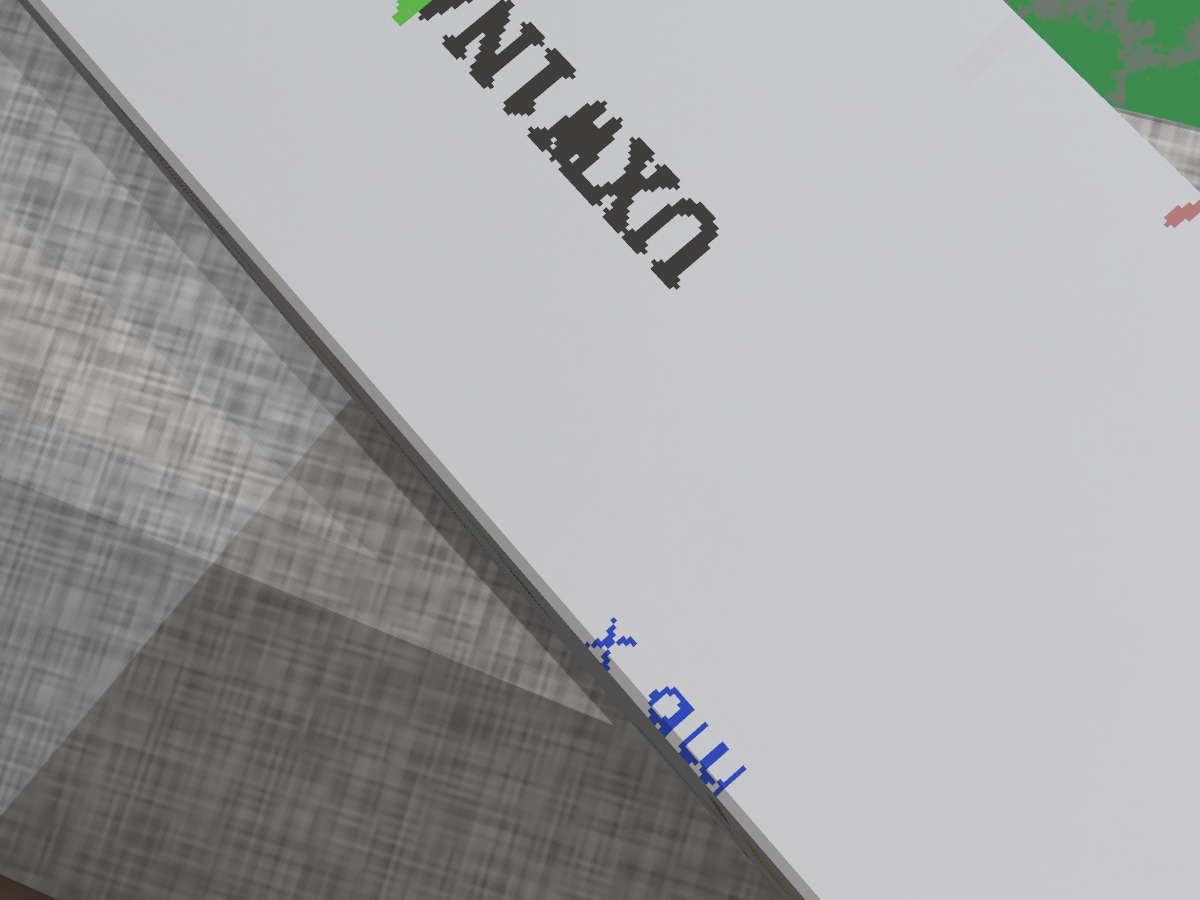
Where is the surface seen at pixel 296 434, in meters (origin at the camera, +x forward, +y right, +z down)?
(0.444, -0.068, -0.003)

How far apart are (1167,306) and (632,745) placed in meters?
0.29

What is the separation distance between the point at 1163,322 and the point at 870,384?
22 mm

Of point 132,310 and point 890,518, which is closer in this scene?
point 890,518

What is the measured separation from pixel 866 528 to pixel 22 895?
12.35 inches

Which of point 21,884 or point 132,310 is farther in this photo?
point 132,310

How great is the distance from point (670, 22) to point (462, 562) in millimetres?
289

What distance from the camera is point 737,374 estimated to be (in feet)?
0.48

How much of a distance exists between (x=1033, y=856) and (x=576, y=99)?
6.5 cm

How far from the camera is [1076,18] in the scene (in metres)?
1.12

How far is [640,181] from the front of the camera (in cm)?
15.1

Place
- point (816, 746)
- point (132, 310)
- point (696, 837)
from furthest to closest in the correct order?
1. point (132, 310)
2. point (696, 837)
3. point (816, 746)

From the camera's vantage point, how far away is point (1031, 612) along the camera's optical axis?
14.1 cm

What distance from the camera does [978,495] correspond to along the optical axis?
0.14m

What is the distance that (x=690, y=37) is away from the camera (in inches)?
6.02

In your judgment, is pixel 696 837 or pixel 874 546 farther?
pixel 696 837

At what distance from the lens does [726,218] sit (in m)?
0.15

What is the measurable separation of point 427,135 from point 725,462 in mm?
35

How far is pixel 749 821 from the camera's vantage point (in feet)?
0.46

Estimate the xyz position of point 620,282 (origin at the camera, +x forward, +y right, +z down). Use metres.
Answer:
(0.149, 0.002, -0.013)

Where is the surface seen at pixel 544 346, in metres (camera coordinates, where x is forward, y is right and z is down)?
(0.149, -0.004, -0.008)

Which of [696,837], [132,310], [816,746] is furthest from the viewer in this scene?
[132,310]

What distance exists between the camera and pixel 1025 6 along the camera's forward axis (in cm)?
112.9
